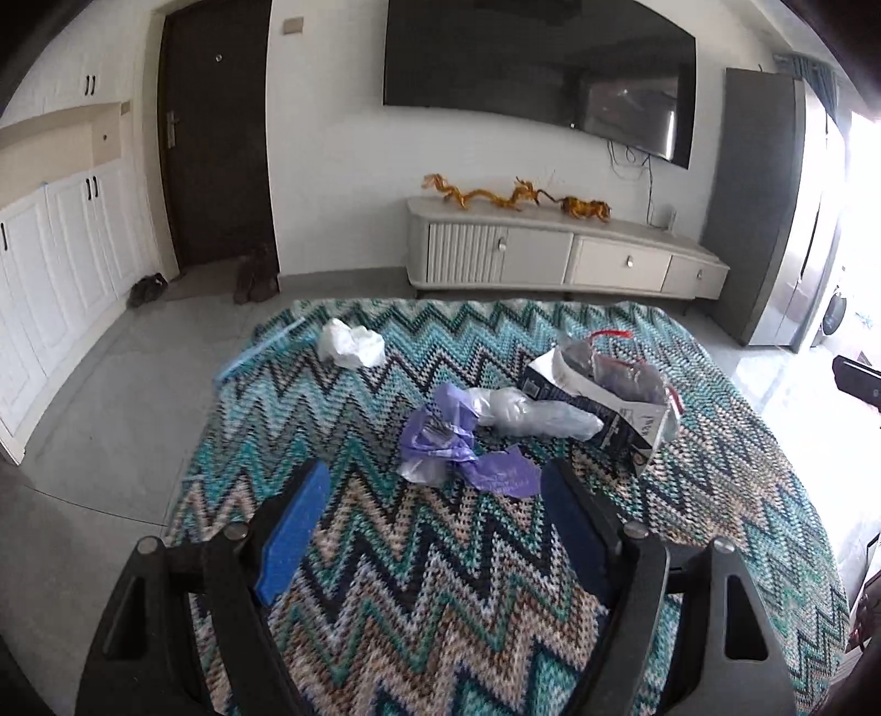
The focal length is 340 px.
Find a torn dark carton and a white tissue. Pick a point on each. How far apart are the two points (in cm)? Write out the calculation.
Torn dark carton: pixel (617, 424), depth: about 23.4 cm
White tissue: pixel (353, 345), depth: about 29.6 cm
Gap across the image: about 22.5 cm
Depth gap = 29.6 - 23.4 = 6.2 cm
Distance = sqrt(gap across the image^2 + depth gap^2) = sqrt(22.5^2 + 6.2^2) = 23.3 cm
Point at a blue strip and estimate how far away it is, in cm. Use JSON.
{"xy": [244, 357], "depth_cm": 29.8}
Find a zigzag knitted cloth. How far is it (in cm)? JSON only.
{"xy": [419, 595], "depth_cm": 16.0}
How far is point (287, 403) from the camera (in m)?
0.27
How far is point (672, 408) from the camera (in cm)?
24.2
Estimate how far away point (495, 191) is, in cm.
127.6
